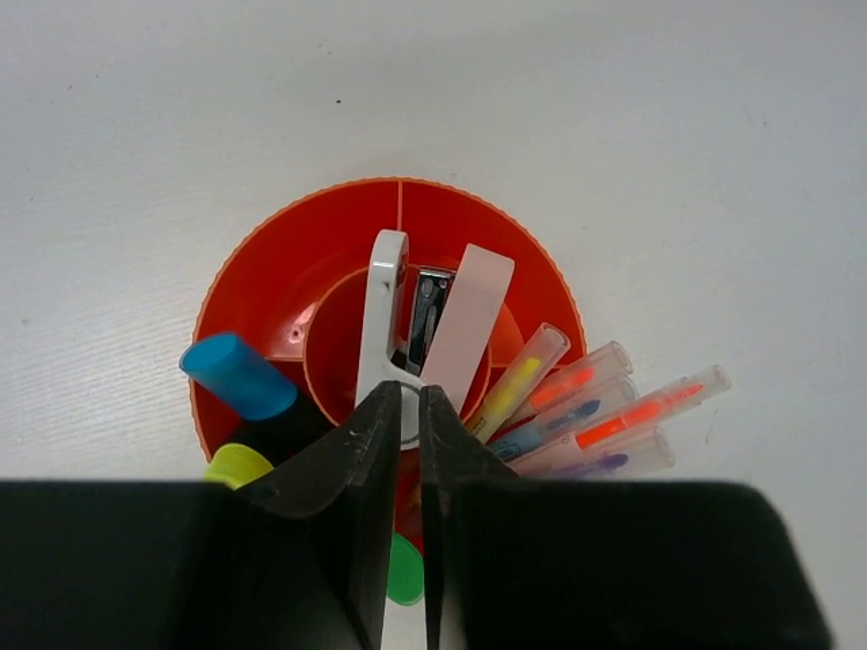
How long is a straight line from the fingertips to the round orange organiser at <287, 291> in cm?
12.1 centimetres.
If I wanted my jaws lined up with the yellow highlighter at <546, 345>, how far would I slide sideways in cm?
4.7 centimetres to the right.
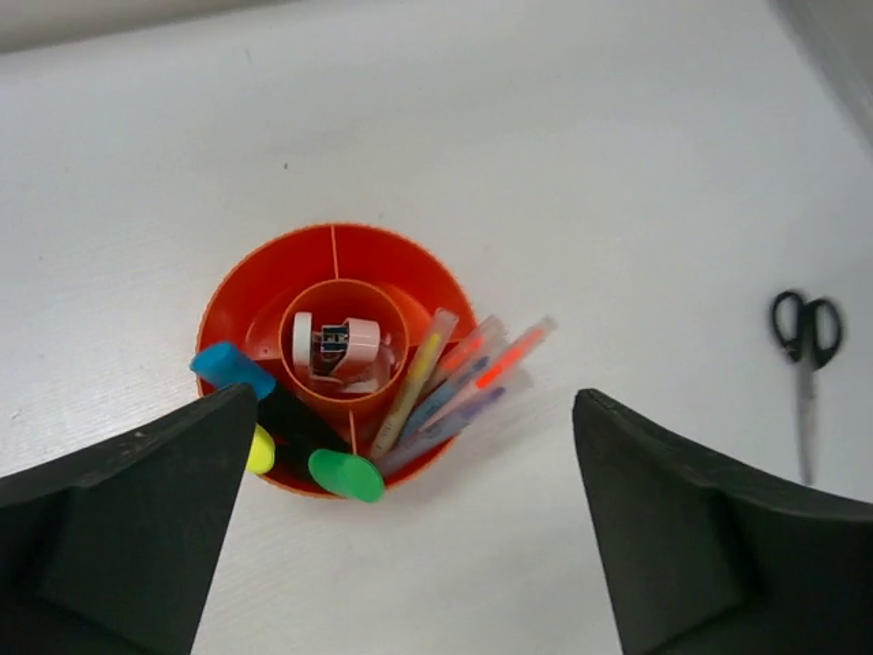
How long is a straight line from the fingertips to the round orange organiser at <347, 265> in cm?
20.8 centimetres.
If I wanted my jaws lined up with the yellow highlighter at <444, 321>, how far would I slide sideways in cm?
1.2 centimetres to the right.
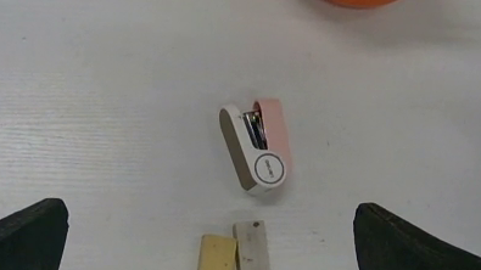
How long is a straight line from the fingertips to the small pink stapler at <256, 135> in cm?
17.7 centimetres.
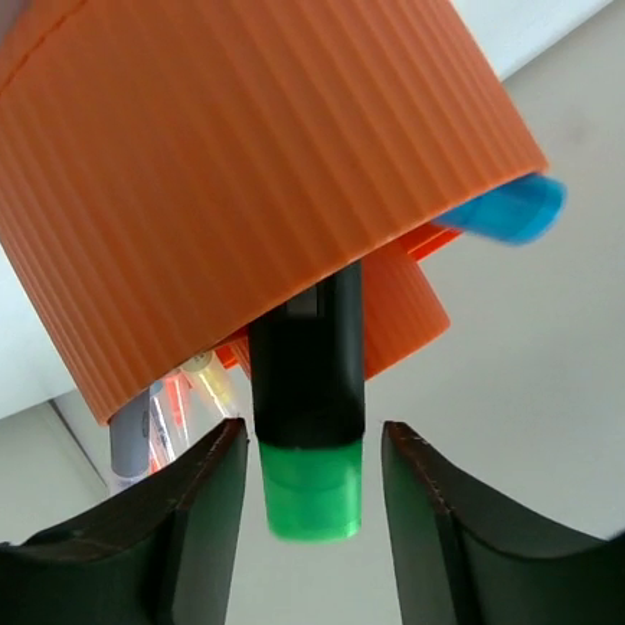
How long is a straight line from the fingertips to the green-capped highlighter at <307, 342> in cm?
2.8 centimetres.
